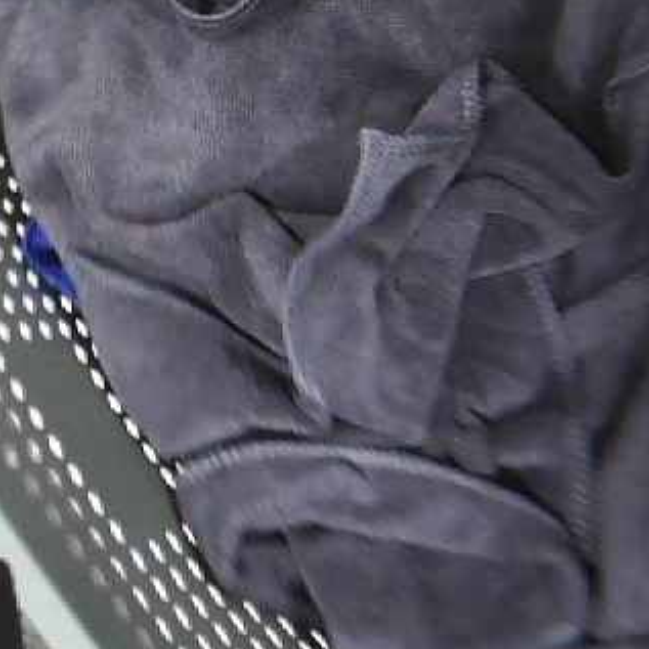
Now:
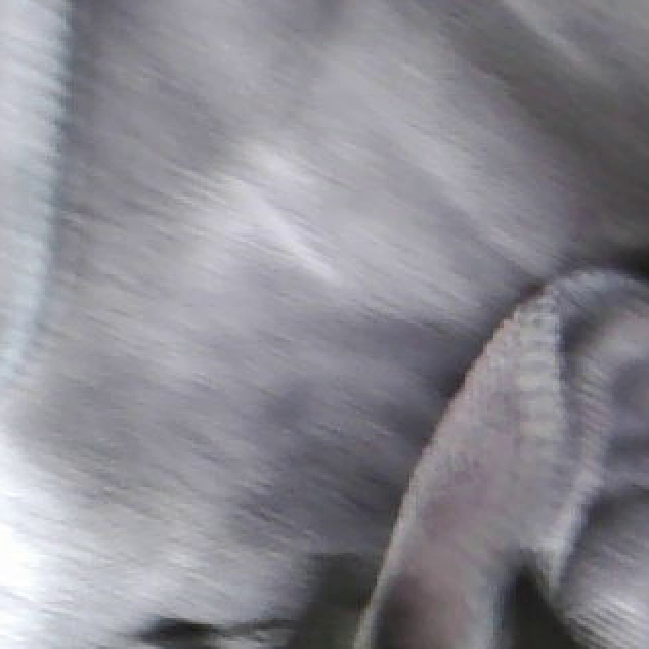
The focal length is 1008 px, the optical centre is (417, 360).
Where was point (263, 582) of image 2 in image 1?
[300, 188]
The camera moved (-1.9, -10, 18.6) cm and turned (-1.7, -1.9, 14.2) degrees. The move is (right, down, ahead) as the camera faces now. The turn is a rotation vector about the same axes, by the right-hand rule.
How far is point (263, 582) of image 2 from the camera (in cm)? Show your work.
In image 1: (300, 188)
Lens distortion: small
With the camera's turn undone = (300, 188) rotated by (1.7, 1.9, -14.2) degrees = (291, 188)
Shift in y = 188 − 582 = -394 px
Pixels from centre = 188 − 360 = -172 px
Depth = (focal length × move down − pixels from centre × move ahead) / shift = (1008 × (-10) − (-172) × 18.6) / (-394) = (-10080 − (-3199.2)) / (-394) = -6880.8 / (-394) = 17.5 cm
